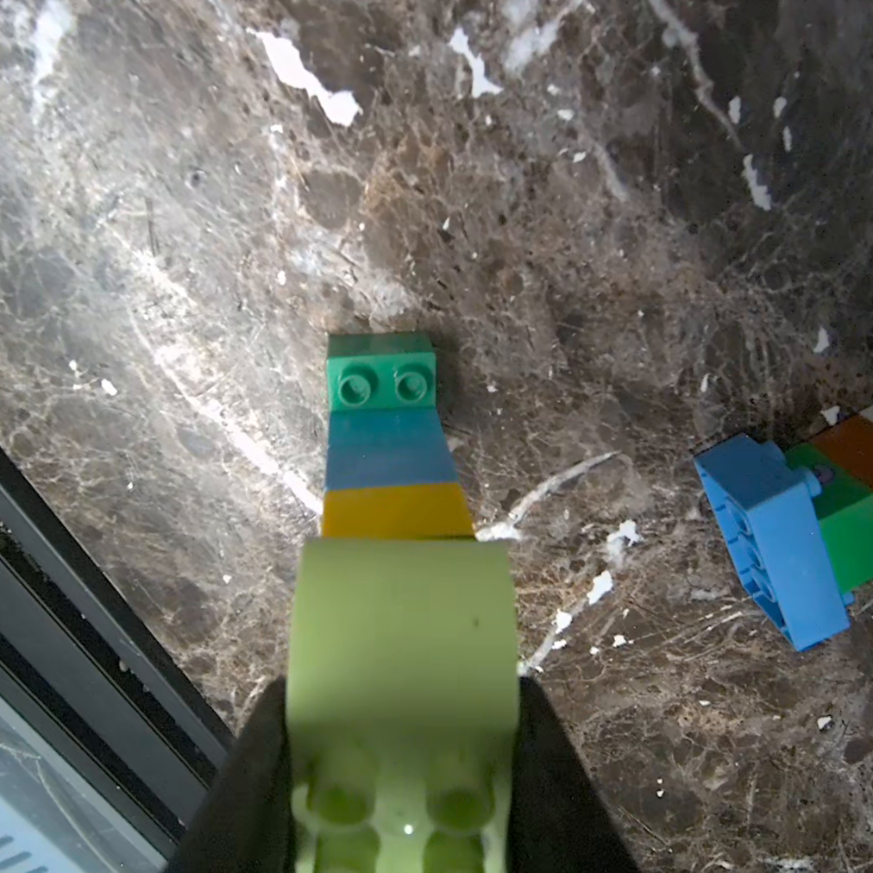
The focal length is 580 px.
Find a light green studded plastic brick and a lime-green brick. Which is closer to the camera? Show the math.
Light green studded plastic brick: at (405, 612), depth ≈ 8.2 cm
Lime-green brick: at (847, 504), depth ≈ 18.1 cm
Compare the depths: 8.2 < 18.1
Answer: light green studded plastic brick
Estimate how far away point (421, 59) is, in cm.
15.6
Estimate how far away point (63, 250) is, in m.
0.167
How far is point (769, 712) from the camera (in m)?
0.257
